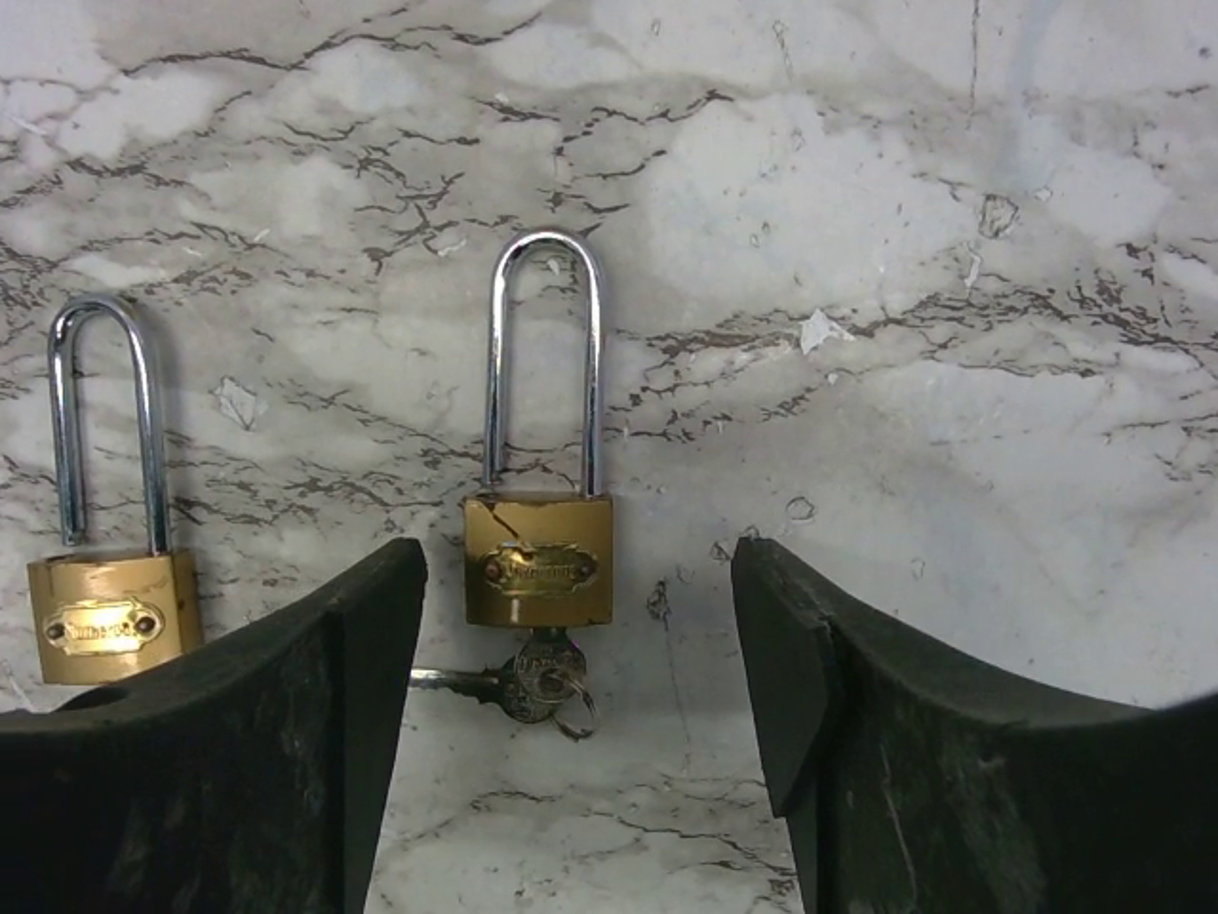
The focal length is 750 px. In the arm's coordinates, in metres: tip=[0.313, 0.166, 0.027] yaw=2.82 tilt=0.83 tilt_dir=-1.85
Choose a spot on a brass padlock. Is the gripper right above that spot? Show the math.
Brass padlock: at (539, 547)
Where the gripper would land: (578, 552)
Gap right in the image ≈ -0.007 m
Gap up in the image ≈ 0.002 m
Image right, in the arm's axes = (cos(yaw), sin(yaw)) = (cos(2.82), sin(2.82)) = (-0.949, 0.316)
Image up, in the arm's axes = (-sin(yaw), cos(yaw)) = (-0.316, -0.949)
Move = gap right × image right + gap up × image up = -0.007 × (-0.949, 0.316) + 0.002 × (-0.316, -0.949) = (0.006, -0.004) m
Target = tip + move = (0.313, 0.166) + (0.006, -0.004) = (0.319, 0.162) m
Distance to move = √(0.006² + (-0.004)²) = 0.007 m
Lined up (within 0.02 m)? 0.007 < 0.02, so yes
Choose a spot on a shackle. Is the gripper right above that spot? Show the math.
Shackle: at (526, 242)
Where the gripper would land: (578, 552)
Gap right in the image ≈ -0.010 m
Gap up in the image ≈ 0.062 m
Image right, in the arm's axes = (cos(yaw), sin(yaw)) = (cos(2.82), sin(2.82)) = (-0.949, 0.316)
Image up, in the arm's axes = (-sin(yaw), cos(yaw)) = (-0.316, -0.949)
Move = gap right × image right + gap up × image up = -0.010 × (-0.949, 0.316) + 0.062 × (-0.316, -0.949) = (-0.010, -0.062) m
Target = tip + move = (0.313, 0.166) + (-0.010, -0.062) = (0.303, 0.104) m
Distance to move = √((-0.010)² + (-0.062)²) = 0.063 m
Lined up (within 0.02 m)? 0.063 ≥ 0.02, so no
